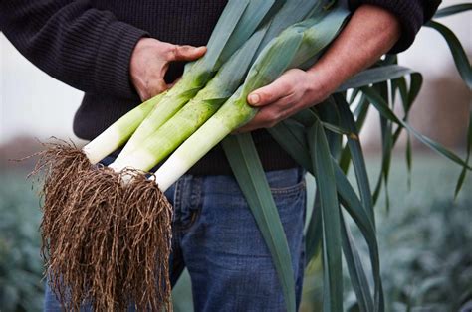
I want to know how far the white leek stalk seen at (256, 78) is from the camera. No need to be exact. 139 centimeters
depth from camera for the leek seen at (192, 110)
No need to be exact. 140 centimeters
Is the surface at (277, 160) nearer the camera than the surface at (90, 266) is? No
